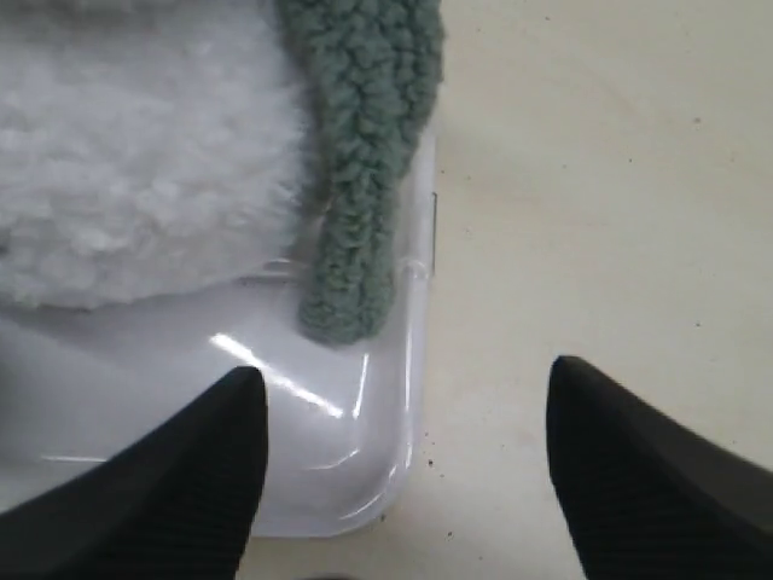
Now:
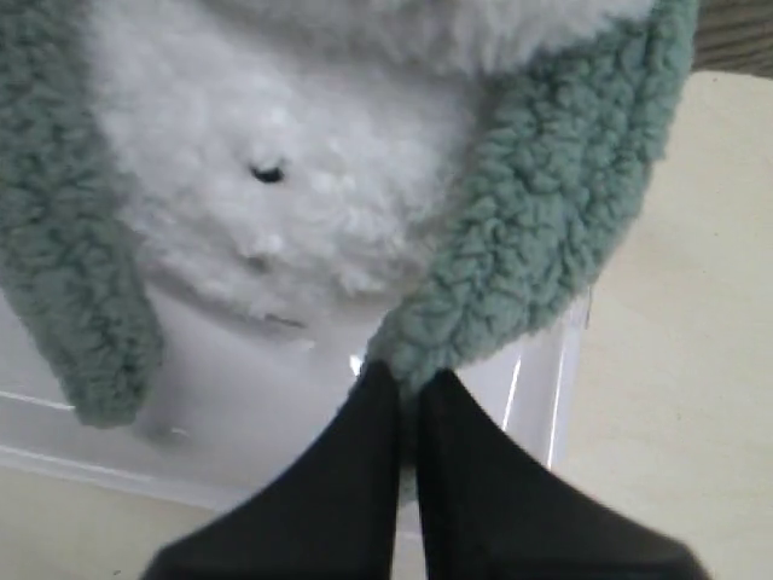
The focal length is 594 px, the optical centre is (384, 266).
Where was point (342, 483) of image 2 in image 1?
on the gripper
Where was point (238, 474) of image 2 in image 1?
hidden
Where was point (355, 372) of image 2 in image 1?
[206, 359]
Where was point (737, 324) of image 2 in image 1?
[596, 251]
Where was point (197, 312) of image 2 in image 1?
[29, 325]
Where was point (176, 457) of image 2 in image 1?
[24, 472]
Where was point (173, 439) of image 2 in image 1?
[18, 454]
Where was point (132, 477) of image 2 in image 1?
out of view
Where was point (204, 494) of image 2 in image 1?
hidden
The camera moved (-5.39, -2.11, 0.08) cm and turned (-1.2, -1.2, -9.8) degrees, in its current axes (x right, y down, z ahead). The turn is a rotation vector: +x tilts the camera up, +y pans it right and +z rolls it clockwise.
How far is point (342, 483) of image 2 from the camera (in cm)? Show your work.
Same point in image 1: it moves with the camera, so can't triangulate
Depth ≈ 7.1 cm
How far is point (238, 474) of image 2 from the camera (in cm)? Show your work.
Same point in image 1: hidden, so can't triangulate
Depth ≈ 20.2 cm
